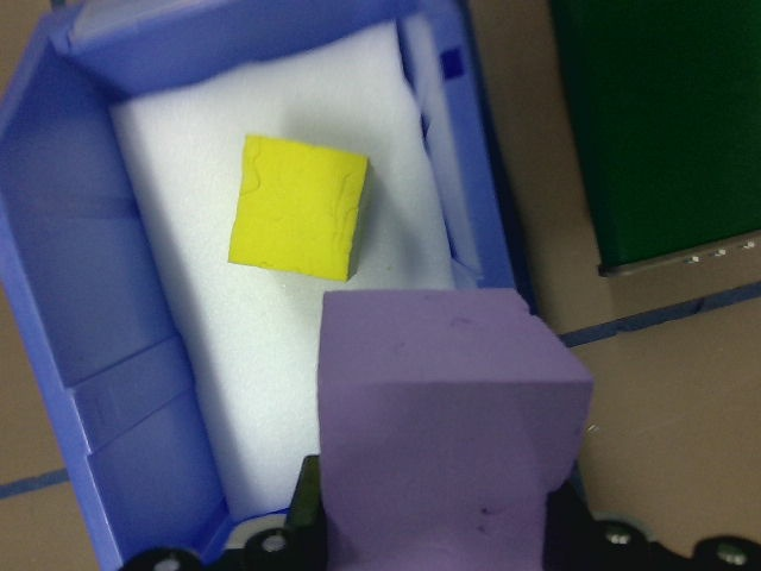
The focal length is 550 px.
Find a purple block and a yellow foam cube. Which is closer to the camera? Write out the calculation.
Purple block: pixel (453, 399), depth ≈ 11.5 cm
Yellow foam cube: pixel (300, 196), depth ≈ 25.8 cm
Comparison: 11.5 < 25.8
Closer to the camera: purple block
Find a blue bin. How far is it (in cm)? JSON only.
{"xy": [77, 268], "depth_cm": 25.8}
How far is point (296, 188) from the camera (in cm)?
25.7
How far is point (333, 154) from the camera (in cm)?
25.4
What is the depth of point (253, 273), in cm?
32.6
